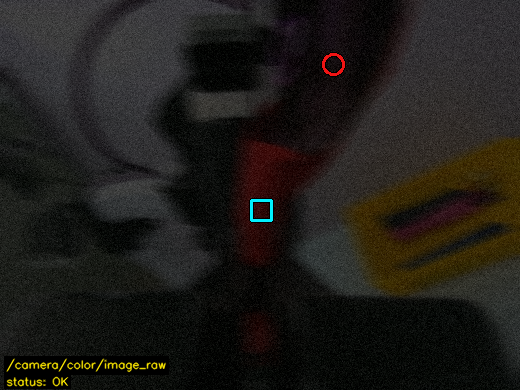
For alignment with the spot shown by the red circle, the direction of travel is right.
